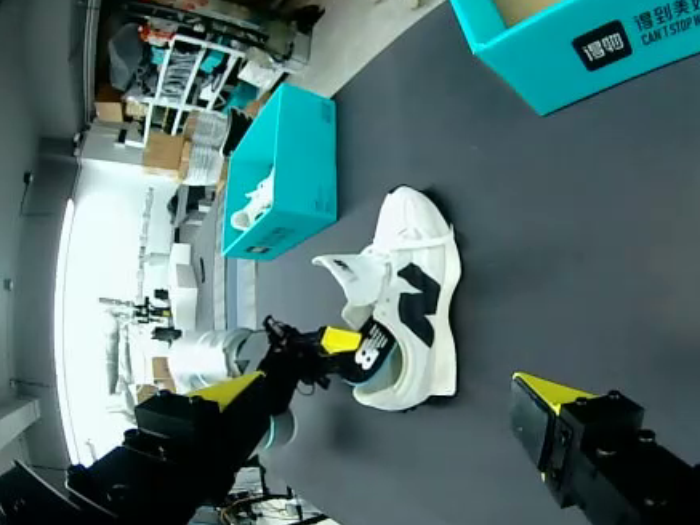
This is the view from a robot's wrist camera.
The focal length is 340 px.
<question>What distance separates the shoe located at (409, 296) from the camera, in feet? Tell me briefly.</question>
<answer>Around 1.3 feet.</answer>
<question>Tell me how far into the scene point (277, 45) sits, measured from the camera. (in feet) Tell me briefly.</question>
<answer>Approximately 8.9 feet.</answer>
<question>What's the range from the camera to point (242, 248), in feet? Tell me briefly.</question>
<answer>2.6 feet.</answer>
